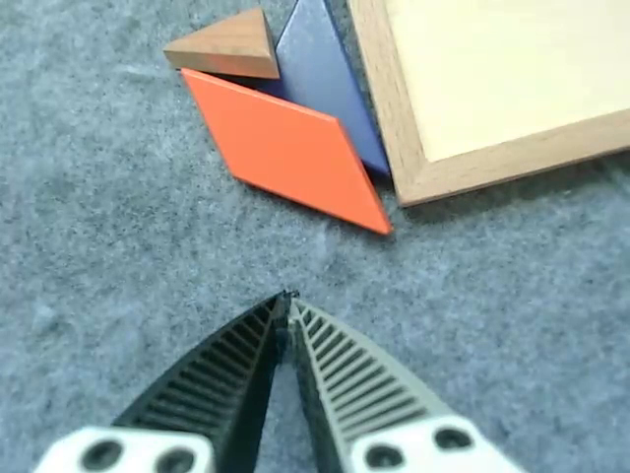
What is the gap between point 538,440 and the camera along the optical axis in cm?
11.8

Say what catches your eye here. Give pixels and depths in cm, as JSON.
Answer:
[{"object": "purple triangle", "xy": [325, 78], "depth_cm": 12.5}]

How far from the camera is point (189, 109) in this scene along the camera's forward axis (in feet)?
0.457

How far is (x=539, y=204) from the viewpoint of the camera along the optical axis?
12.2 centimetres

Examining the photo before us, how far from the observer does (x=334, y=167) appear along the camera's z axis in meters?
0.116

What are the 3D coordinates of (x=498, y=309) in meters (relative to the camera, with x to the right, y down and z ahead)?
(0.050, 0.020, 0.122)

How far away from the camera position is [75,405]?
140 mm

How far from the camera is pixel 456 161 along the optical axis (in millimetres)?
119

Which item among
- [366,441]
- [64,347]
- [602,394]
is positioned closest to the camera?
[366,441]

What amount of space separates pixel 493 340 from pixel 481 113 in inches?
2.45

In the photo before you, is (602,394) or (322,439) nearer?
(322,439)

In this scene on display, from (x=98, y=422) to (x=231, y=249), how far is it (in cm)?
6.8

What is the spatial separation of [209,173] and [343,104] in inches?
1.80

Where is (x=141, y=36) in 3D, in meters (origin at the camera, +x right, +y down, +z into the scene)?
(-0.056, -0.065, 0.144)

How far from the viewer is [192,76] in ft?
0.406

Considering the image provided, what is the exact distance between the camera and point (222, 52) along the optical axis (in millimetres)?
124

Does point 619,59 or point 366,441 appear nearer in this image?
point 366,441

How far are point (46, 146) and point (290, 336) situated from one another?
10.2 centimetres
